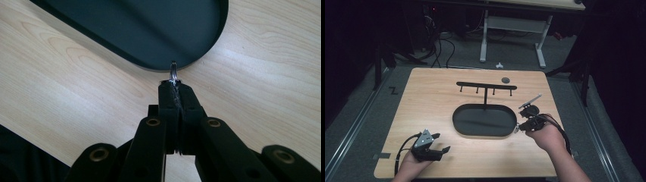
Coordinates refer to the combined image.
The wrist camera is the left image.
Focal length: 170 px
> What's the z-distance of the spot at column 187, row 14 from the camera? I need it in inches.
About 8.6in
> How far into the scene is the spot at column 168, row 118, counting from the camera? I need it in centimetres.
About 8.2cm
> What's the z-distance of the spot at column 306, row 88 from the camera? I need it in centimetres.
About 21.3cm
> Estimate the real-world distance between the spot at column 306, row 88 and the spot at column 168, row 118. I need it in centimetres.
About 22.8cm
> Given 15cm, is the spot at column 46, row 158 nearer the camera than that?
No
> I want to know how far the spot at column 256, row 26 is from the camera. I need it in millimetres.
About 216mm
